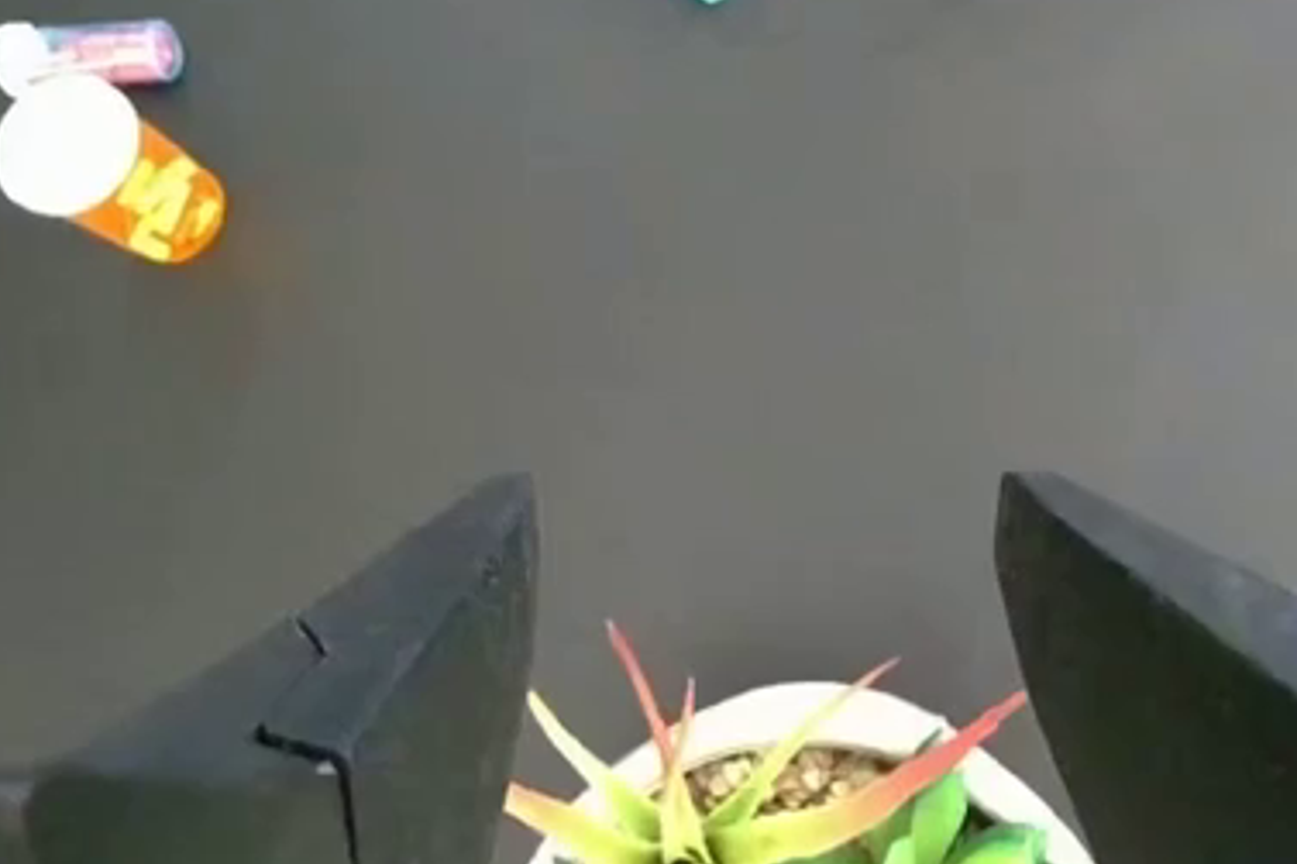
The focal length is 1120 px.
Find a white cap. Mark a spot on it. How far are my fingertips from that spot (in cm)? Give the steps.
Where the fingertips would meet: at (799, 526), depth ≈ 10.9 cm
White cap: at (63, 139), depth ≈ 35.5 cm
Ahead = object depth − fingertip depth = 35.5 − 10.9 = 24.6 cm
Right of the fingertips ≈ -21.2 cm
Down from the fingertips ≈ -8.2 cm
Total distance = √(ahead² + right² + down²) = √(24.6² + (-21.2)² + (-8.2)²) = 33.5 cm
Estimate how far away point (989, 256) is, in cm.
37.3
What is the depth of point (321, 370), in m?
0.395
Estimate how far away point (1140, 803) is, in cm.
8.0
